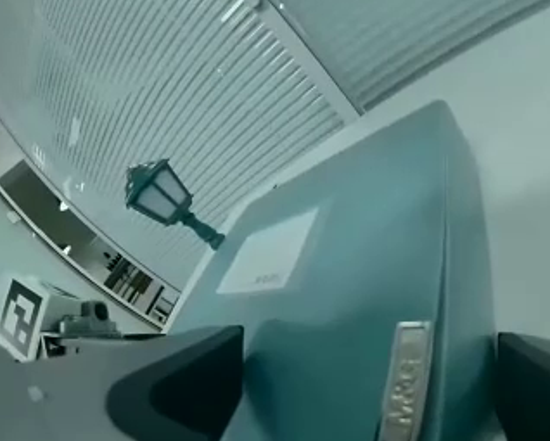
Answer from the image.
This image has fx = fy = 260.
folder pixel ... (345, 339)
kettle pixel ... Can't see any kettle
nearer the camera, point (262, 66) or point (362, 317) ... Point (362, 317)
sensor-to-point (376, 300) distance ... 0.073 m
